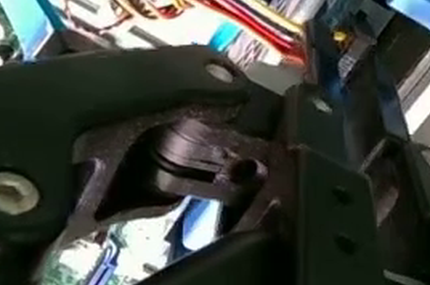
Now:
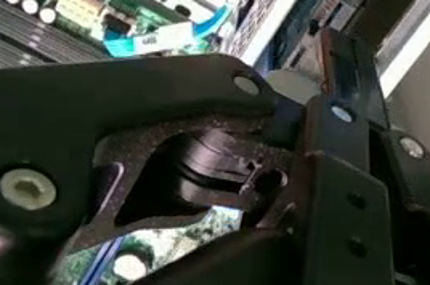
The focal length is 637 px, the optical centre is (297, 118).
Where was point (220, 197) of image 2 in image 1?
on the gripper
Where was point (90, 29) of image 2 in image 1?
hidden
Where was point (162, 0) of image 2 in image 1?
hidden
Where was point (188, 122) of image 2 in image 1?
on the gripper
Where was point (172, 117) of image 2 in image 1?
on the gripper
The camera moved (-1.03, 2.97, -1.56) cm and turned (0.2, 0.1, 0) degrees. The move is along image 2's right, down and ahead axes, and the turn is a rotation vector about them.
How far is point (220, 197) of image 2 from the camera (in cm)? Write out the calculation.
Match in image 1: it moves with the camera, so can't triangulate
Estimated depth: about 11.2 cm
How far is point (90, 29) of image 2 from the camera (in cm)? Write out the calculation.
Match in image 1: hidden, so can't triangulate
Estimated depth: about 31.9 cm
